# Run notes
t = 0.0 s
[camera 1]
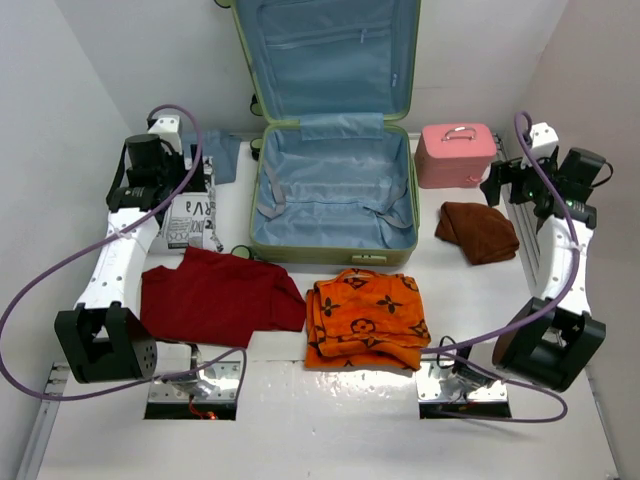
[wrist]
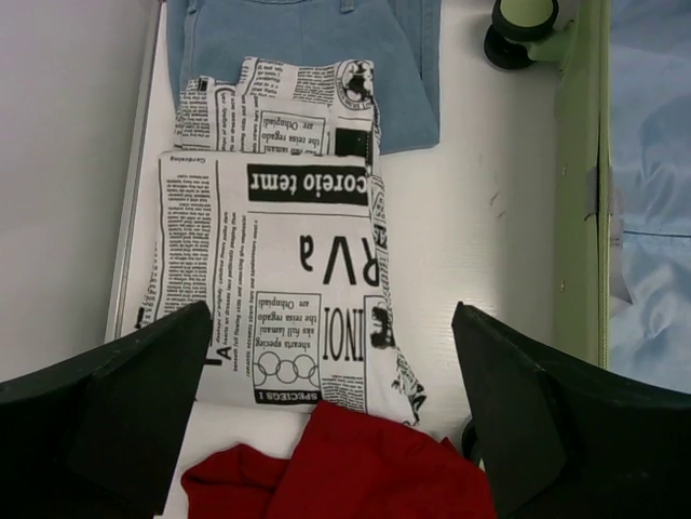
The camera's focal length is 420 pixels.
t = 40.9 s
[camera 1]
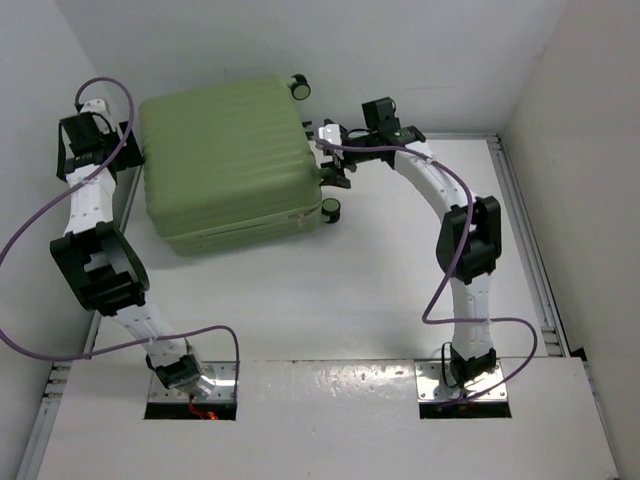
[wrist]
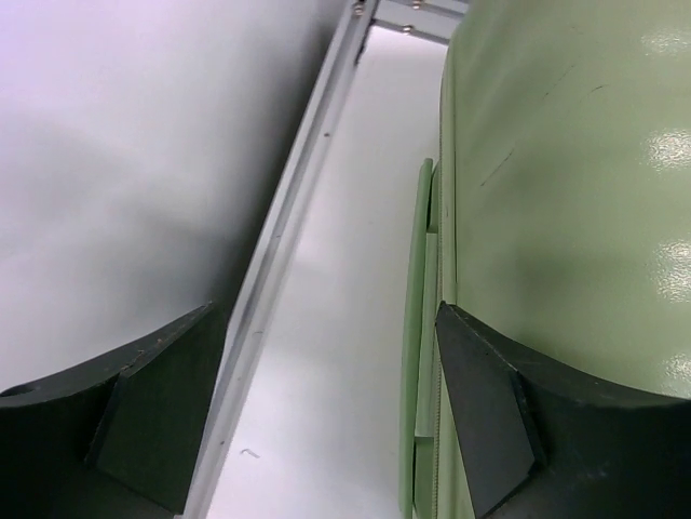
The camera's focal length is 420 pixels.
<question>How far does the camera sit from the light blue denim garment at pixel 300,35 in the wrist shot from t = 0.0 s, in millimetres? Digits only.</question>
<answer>411</answer>
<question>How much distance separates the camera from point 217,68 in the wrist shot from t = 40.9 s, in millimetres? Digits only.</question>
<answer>295</answer>
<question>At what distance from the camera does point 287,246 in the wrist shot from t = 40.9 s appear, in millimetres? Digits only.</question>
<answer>364</answer>
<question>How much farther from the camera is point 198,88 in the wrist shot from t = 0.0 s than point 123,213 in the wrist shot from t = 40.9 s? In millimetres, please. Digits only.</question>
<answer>130</answer>
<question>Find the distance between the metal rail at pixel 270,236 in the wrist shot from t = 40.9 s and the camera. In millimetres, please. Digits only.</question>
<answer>378</answer>
